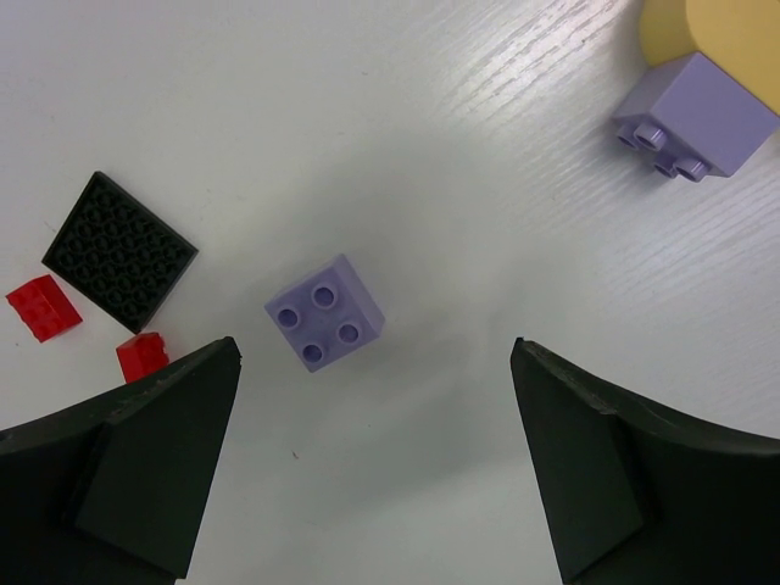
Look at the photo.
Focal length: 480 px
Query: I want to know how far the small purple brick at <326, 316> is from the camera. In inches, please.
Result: 6.7 in
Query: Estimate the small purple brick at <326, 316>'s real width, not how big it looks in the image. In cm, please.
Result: 3.4 cm
